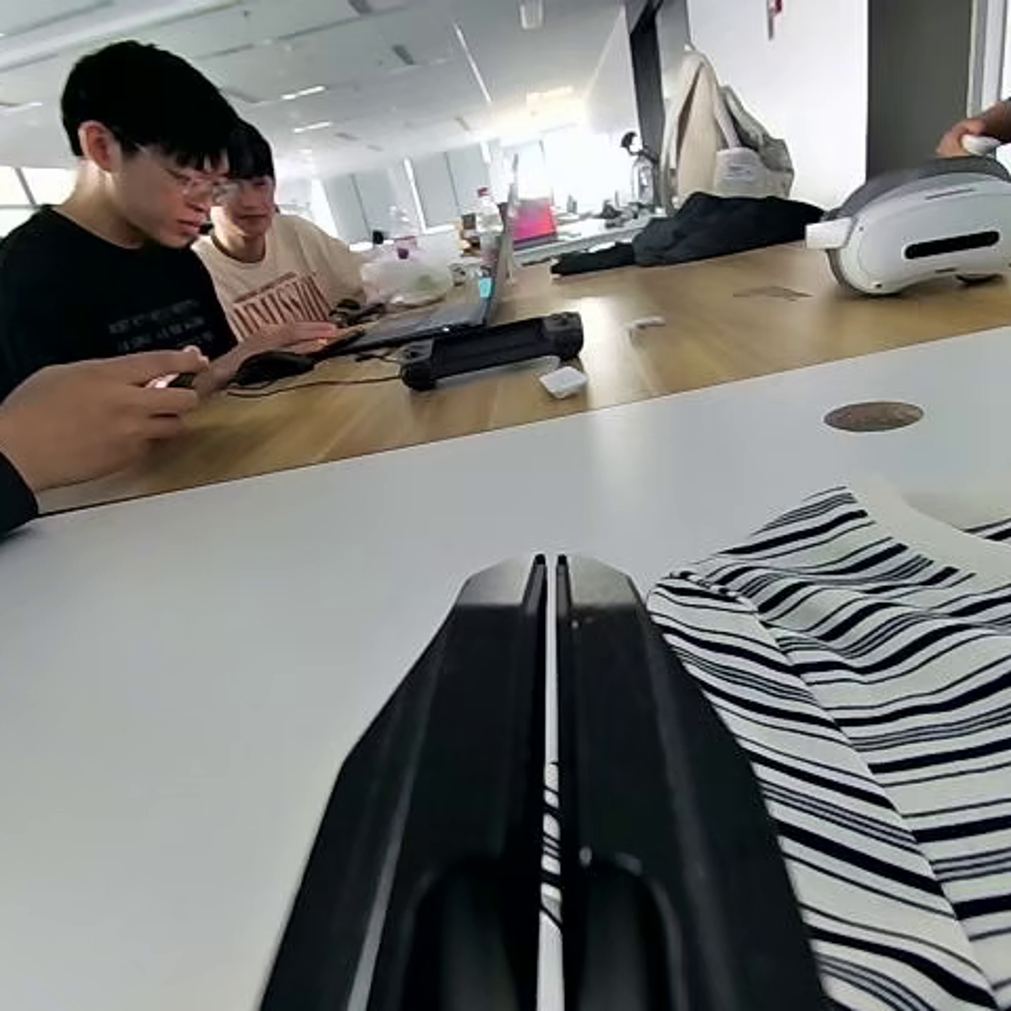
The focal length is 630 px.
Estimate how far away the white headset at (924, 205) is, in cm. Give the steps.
Real size: about 11.0 cm
Opposite edges: (918, 166), (935, 278)
Apparent size = sqrt((935 - 918)^2 + (278 - 166)^2) = 113 px
Depth = focal length * real size / apparent size = 630 * 11.0 / 113 = 61.3 cm
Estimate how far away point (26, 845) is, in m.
0.189
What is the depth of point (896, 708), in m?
0.173
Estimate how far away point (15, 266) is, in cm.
77.8
